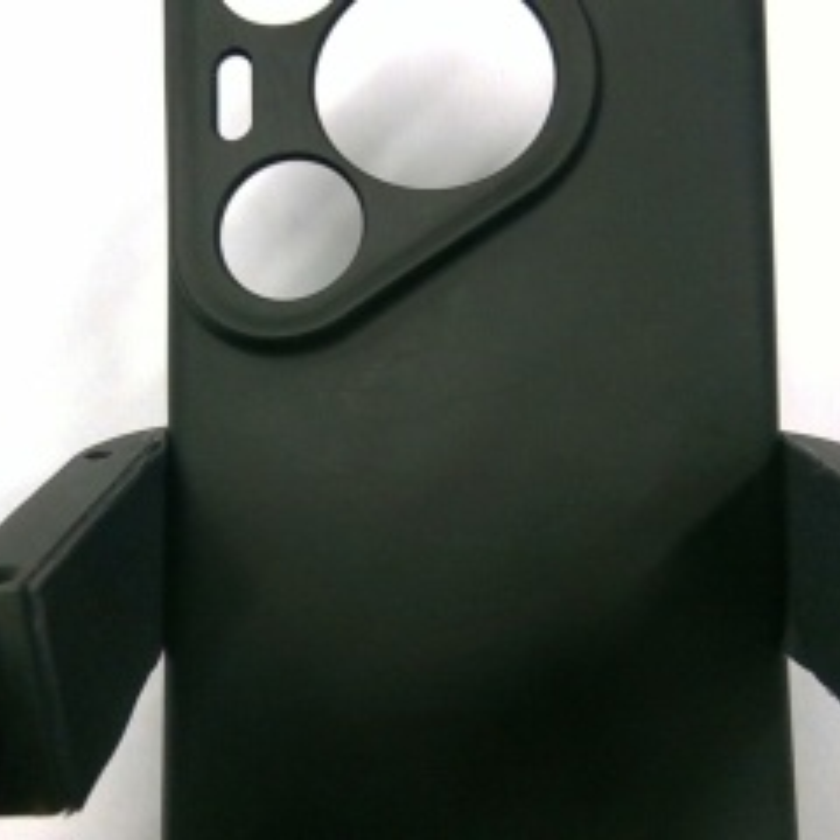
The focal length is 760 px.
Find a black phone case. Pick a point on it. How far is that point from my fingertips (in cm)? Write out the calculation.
Where the fingertips would meet: at (470, 470), depth ~ 11.4 cm
Black phone case: at (474, 596), depth ~ 8.4 cm
Forward = object depth - fingertip depth = 8.4 - 11.4 = -3.0 cm
Right of the fingertips ~ -0.2 cm
Down from the fingertips ~ 1.2 cm
Total distance = sqrt(forward**2 + right**2 + down**2) = sqrt((-3.0)**2 + (-0.2)**2 + 1.2**2) = 3.2 cm
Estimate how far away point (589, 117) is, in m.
0.086
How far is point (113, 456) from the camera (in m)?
0.085
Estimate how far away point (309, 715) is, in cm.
8.2
